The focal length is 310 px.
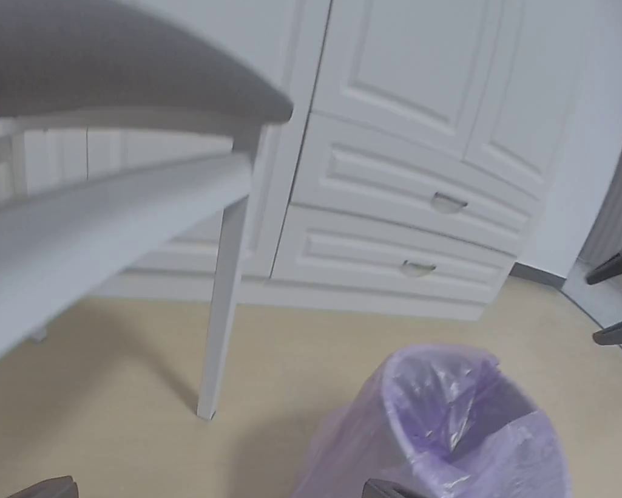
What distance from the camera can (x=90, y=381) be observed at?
1.308ft

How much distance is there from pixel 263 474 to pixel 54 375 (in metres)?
0.39

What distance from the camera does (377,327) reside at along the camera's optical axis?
2.769 ft

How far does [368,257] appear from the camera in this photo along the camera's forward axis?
0.80 metres

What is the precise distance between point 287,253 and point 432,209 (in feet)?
1.22

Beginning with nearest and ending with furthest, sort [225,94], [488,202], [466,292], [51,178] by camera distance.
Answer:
1. [225,94]
2. [51,178]
3. [488,202]
4. [466,292]

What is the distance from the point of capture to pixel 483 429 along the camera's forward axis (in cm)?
32.1

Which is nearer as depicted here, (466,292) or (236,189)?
(236,189)

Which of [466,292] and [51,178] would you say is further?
[466,292]

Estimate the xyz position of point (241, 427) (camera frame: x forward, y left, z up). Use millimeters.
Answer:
(427, 97, -274)

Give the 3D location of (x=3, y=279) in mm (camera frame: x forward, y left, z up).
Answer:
(55, 76, -3)

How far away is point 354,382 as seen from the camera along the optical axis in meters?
0.61

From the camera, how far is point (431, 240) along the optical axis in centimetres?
84.0

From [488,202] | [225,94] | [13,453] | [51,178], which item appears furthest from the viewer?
[488,202]

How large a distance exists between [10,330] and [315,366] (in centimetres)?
61.4

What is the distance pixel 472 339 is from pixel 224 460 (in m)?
0.88

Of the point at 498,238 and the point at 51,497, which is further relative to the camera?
the point at 498,238

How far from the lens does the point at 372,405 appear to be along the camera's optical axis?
0.815ft

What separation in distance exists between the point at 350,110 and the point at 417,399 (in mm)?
525

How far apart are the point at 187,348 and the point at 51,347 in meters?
0.27

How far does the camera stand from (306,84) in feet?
1.92

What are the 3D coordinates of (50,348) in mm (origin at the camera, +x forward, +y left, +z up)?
(425, 474, -164)

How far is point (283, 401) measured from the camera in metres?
0.51
